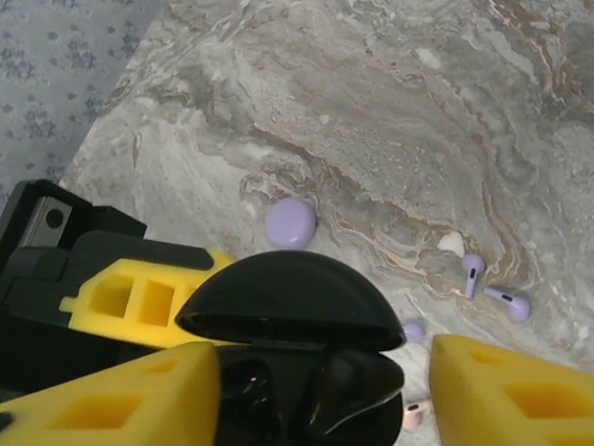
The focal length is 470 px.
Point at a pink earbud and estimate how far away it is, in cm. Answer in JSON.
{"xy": [413, 410], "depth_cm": 33.0}
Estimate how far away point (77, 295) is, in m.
0.119
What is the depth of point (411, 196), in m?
0.395
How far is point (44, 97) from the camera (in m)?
0.655
